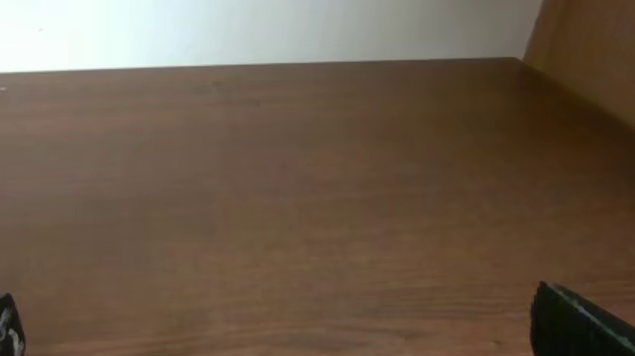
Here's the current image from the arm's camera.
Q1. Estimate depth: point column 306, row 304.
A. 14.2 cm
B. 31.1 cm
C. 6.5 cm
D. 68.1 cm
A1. B. 31.1 cm

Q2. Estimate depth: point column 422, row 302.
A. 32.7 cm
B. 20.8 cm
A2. A. 32.7 cm

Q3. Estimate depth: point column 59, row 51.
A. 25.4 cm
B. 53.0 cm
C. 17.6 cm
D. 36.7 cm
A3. B. 53.0 cm

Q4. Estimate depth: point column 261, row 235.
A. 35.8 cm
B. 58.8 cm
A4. A. 35.8 cm

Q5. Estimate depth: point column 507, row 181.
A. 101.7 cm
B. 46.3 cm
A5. B. 46.3 cm

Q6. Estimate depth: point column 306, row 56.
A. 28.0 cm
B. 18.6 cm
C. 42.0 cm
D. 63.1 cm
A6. D. 63.1 cm

